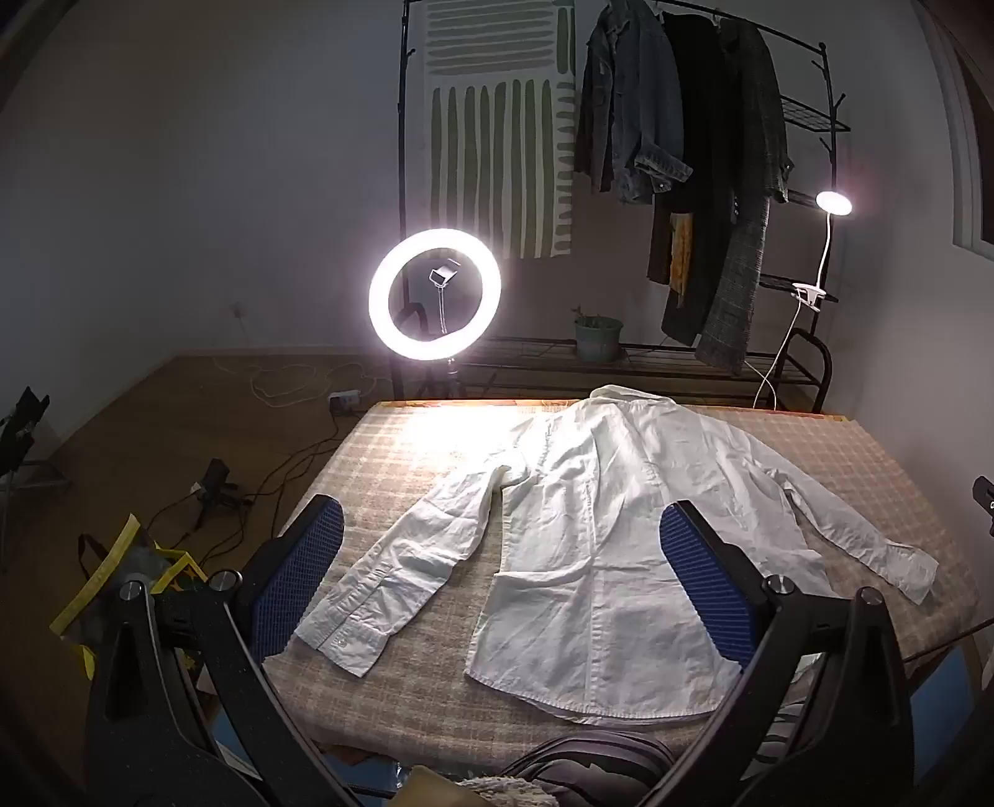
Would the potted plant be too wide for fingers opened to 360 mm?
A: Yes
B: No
B
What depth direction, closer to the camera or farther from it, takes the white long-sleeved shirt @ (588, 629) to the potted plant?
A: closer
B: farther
B
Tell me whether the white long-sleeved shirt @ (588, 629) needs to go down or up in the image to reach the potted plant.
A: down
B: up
B
